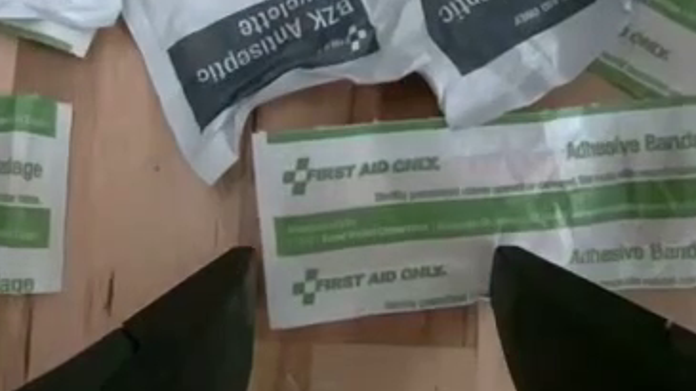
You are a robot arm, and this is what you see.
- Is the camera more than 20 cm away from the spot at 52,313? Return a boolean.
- False
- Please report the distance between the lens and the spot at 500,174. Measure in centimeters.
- Around 11.5 cm.
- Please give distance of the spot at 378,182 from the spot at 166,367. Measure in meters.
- My estimate is 0.058 m.
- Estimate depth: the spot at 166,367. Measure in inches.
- Depth: 2.5 in.
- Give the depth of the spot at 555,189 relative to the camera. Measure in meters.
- Roughly 0.115 m.
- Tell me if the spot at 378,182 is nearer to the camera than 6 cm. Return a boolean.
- False
